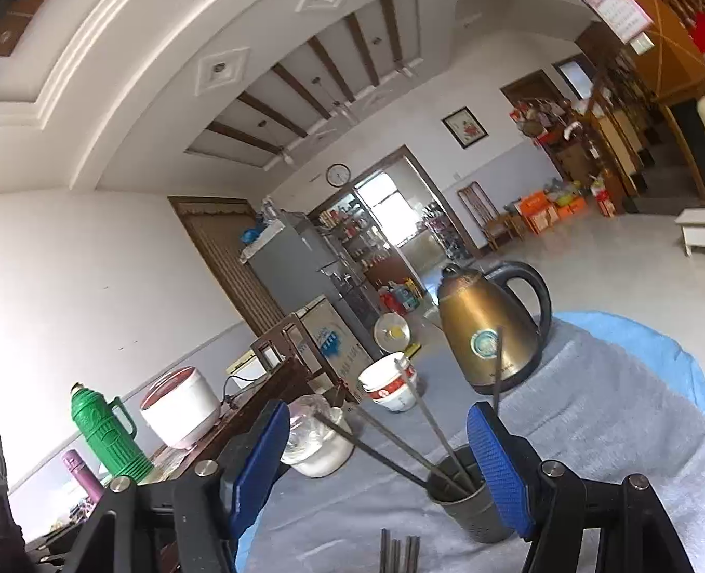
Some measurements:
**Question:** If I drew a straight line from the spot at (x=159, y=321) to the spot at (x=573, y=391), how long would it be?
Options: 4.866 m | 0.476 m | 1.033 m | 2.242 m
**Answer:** 2.242 m

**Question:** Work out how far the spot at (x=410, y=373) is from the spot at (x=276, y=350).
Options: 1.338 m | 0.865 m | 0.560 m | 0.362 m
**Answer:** 1.338 m

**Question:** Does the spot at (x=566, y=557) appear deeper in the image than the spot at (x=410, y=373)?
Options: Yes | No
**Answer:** No

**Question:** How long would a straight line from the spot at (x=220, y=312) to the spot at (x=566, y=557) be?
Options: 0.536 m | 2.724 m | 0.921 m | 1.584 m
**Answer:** 2.724 m

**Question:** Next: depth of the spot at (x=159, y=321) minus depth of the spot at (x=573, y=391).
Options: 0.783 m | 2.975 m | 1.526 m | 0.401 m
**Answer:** 1.526 m

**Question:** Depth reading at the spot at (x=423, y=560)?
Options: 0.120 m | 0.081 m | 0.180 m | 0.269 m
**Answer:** 0.269 m

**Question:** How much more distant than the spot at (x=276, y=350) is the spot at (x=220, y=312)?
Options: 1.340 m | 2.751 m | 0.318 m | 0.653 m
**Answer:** 0.653 m

